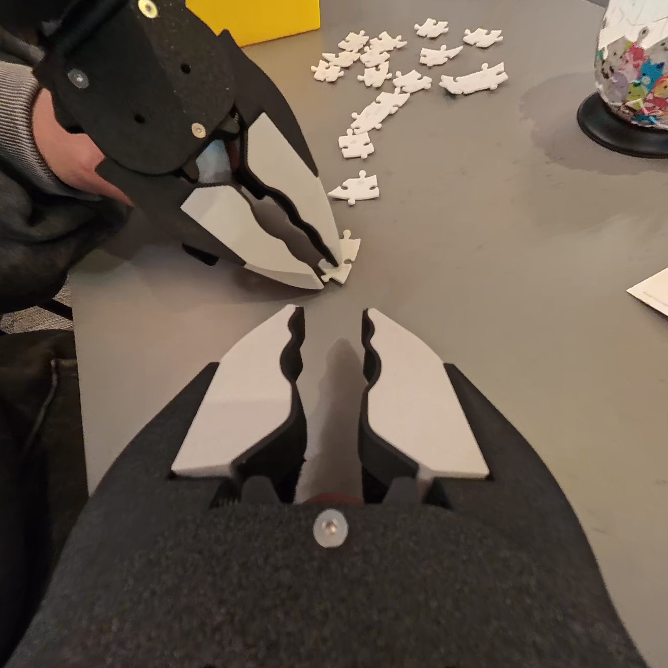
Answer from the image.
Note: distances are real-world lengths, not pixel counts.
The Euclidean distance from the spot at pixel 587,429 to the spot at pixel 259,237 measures 7.9 inches.
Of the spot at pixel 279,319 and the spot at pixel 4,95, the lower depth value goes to the spot at pixel 279,319.
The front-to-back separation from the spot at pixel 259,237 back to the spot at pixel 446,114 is 3.8 inches.
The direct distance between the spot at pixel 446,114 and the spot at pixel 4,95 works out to 12.0 inches.
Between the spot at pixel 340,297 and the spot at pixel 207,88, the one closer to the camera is the spot at pixel 207,88.
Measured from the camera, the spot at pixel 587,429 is 5.7 inches away.
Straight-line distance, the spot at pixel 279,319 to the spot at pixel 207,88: 4.4 inches.
